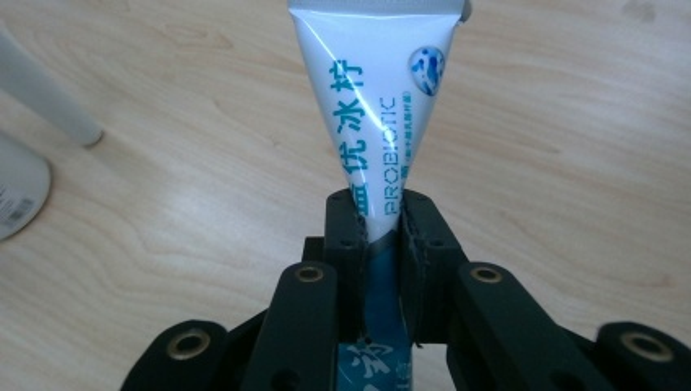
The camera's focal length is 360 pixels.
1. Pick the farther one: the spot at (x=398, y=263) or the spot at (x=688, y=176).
The farther one is the spot at (x=688, y=176).
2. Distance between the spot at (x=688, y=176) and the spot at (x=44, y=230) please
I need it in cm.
Somewhere around 40.5 cm.
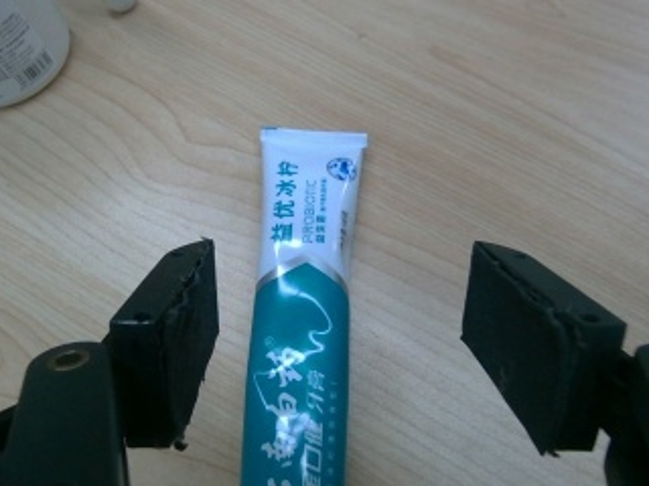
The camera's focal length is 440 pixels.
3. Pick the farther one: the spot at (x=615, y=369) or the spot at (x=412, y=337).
The farther one is the spot at (x=412, y=337).
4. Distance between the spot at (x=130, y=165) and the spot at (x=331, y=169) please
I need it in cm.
Somewhere around 9.0 cm.
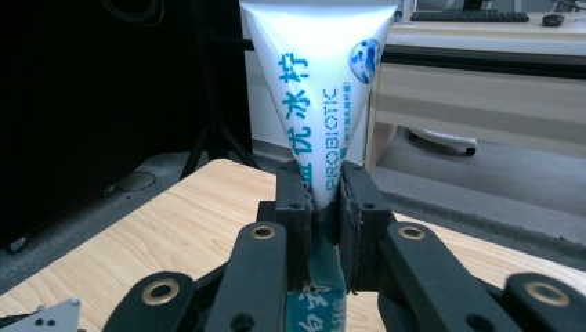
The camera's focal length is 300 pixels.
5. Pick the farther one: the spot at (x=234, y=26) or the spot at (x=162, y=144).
The farther one is the spot at (x=162, y=144).
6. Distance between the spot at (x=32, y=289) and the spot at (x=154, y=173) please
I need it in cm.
Somewhere around 149.7 cm.
